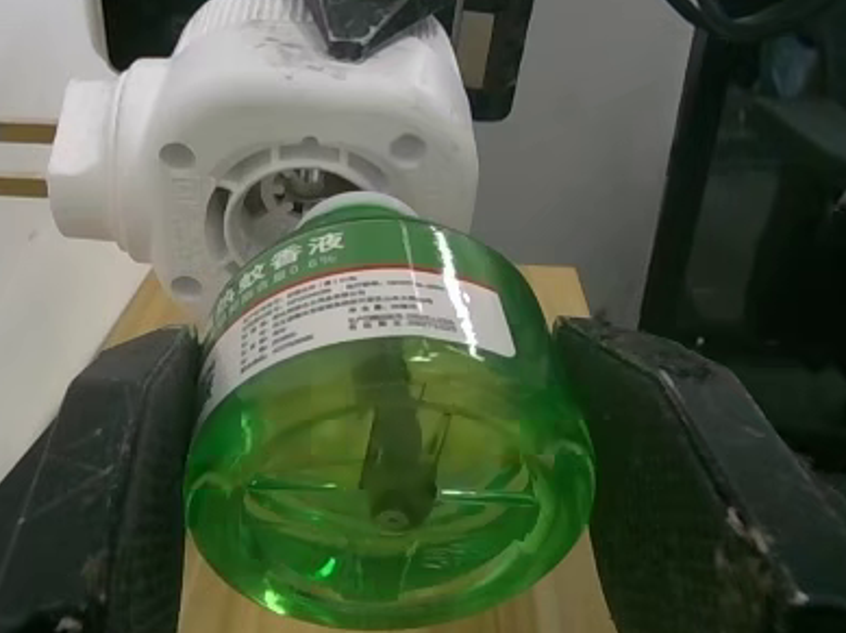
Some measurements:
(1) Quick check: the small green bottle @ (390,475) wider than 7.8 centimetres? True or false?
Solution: False.
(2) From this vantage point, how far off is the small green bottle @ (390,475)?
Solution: 0.084 metres.
